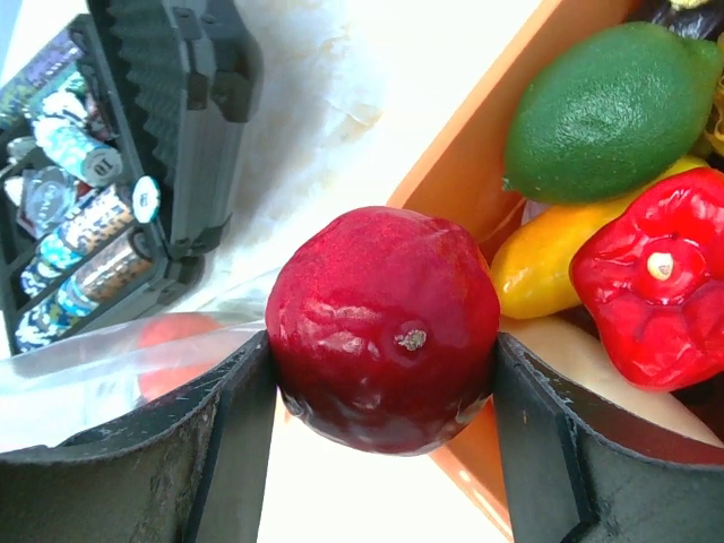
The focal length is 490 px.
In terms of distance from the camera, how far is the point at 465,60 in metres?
0.39

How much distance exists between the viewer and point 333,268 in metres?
0.12

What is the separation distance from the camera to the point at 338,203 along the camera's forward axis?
423 mm

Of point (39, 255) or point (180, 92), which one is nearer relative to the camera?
point (180, 92)

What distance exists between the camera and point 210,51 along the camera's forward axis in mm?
264

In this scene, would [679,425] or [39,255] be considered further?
[39,255]

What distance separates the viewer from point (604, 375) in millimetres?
203

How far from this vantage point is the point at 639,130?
17.0cm

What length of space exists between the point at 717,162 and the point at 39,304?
53.5cm

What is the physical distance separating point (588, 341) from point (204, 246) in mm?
308

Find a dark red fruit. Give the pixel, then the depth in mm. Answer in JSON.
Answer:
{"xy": [375, 295], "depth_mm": 116}

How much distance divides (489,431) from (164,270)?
323 mm

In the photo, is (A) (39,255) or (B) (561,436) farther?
(A) (39,255)

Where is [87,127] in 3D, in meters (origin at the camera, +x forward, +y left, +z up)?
(0.504, 0.270, 0.143)

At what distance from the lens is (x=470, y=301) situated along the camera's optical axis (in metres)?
0.12

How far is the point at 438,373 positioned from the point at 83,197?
471 mm

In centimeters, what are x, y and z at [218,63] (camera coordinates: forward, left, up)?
(26.8, 7.6, 11.1)

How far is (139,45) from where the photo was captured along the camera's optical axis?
452 mm
